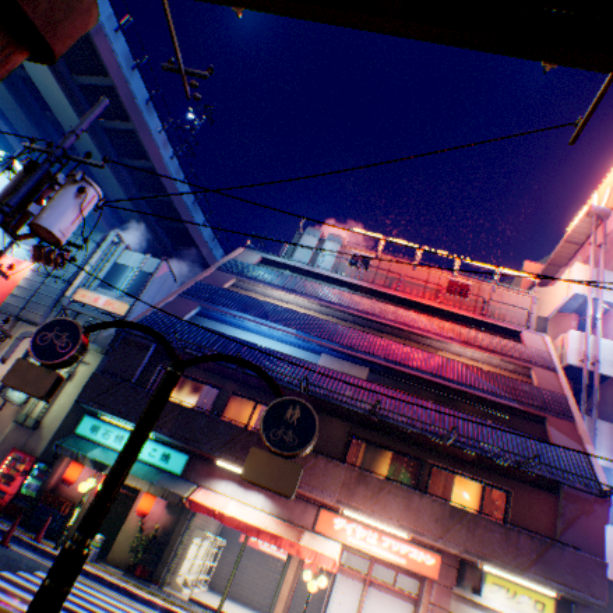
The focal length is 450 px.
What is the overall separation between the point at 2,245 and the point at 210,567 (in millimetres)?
19613

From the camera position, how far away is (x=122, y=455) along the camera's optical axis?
13.1ft

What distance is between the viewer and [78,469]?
15.6m

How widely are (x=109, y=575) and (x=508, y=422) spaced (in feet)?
50.7

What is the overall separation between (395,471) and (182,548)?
314 inches

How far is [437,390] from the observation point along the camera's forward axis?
19268mm

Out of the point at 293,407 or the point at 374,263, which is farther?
the point at 374,263

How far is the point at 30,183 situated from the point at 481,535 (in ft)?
50.4

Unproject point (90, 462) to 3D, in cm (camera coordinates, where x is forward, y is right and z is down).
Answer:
(1495, -739, 536)

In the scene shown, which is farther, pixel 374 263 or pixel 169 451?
pixel 374 263

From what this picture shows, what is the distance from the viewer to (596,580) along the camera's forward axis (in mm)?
12892

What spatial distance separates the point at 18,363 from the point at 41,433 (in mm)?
16418

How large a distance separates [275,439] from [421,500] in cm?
1175

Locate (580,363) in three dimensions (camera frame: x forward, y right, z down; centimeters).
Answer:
(2278, 1381, 295)

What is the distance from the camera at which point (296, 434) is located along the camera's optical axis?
4.11 m

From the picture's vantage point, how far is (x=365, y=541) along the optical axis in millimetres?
14313

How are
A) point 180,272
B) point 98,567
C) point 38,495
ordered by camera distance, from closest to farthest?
point 98,567
point 38,495
point 180,272

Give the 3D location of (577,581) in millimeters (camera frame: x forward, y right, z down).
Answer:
(12872, 7825, 7991)

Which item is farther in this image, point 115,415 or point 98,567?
point 115,415

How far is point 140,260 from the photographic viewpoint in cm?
2265

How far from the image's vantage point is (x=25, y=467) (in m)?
16.5

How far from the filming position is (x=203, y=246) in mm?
44610

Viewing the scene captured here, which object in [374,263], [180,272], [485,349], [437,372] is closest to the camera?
[437,372]
